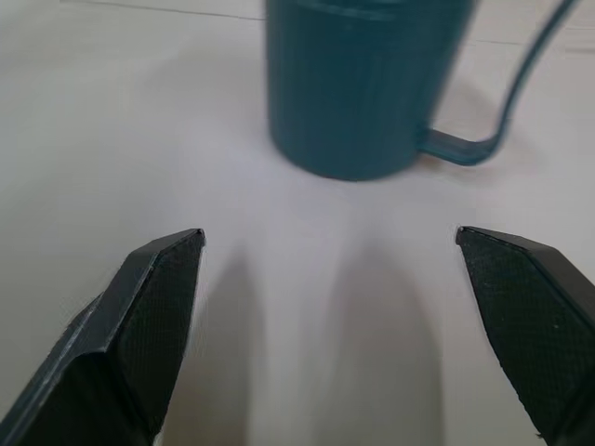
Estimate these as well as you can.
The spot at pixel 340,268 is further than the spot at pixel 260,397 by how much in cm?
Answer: 2.8 centimeters.
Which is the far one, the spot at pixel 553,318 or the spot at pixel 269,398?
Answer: The spot at pixel 269,398.
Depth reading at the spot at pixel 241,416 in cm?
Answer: 9.5 centimeters.
